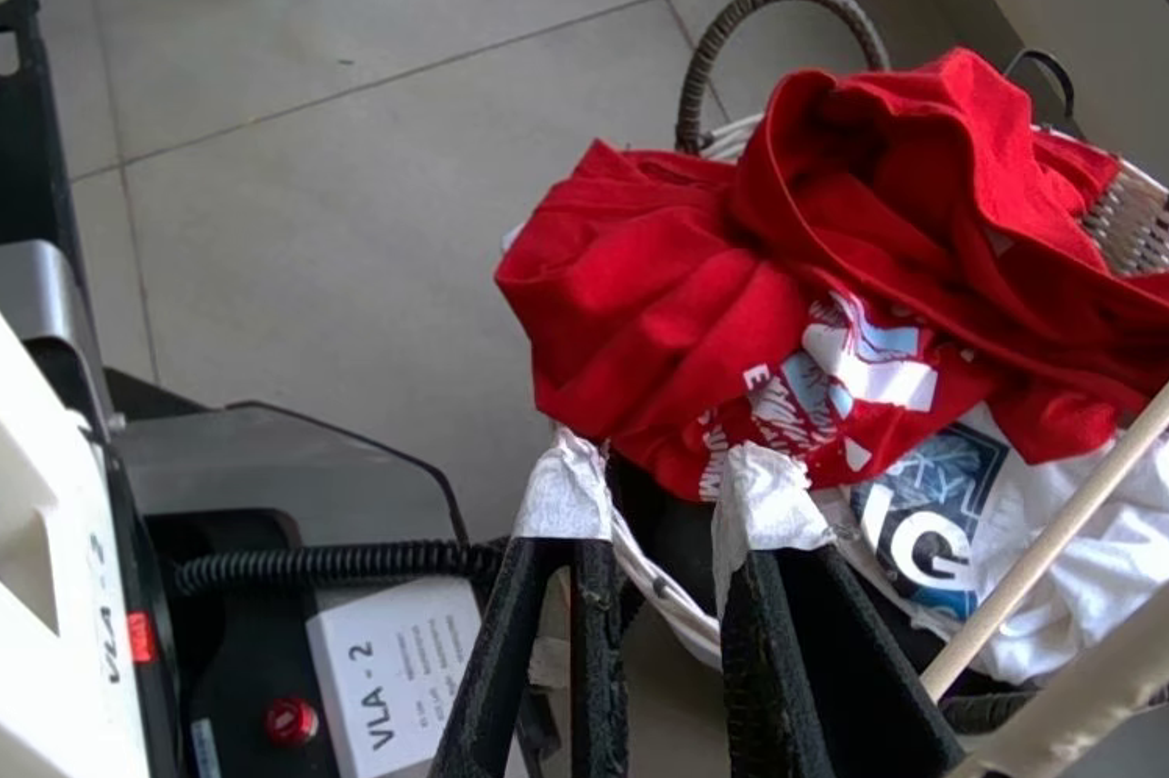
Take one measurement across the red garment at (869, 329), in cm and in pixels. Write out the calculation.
Actual span ≈ 18.5 cm
Edge pixels: (836, 78), (888, 465)
Span in pixels = sqrt((888 - 836)^2 + (465 - 78)^2) = 390 px
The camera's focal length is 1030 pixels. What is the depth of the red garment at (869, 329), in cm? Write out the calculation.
Distance = focal length * actual span / span in pixels = 1030 * 18.5 / 390 = 48.9 cm
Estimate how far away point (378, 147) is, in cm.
105.4
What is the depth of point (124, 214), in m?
1.060
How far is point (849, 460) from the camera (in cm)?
47.7
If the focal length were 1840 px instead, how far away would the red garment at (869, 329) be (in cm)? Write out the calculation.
Distance = focal length * actual span / span in pixels = 1840 * 18.5 / 390 = 87.3 cm
